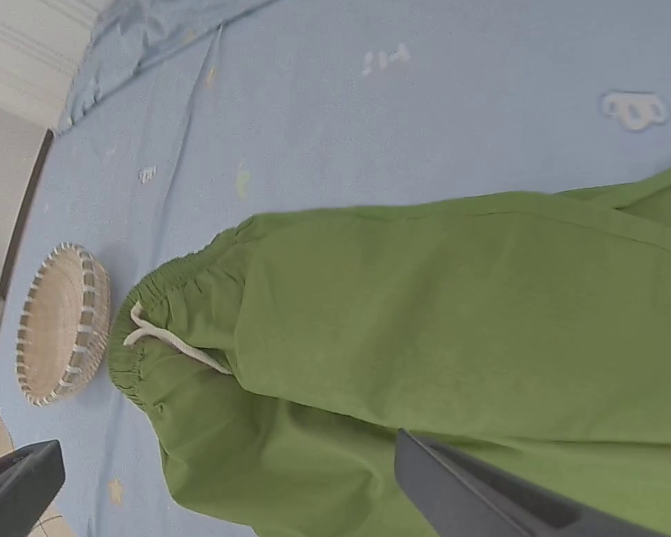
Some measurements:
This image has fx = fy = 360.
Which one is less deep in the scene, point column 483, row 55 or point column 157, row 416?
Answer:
Point column 157, row 416
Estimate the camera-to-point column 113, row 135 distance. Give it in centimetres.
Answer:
65.4 cm
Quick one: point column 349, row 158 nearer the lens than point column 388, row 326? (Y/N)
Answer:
N
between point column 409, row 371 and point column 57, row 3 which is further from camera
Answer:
Point column 57, row 3
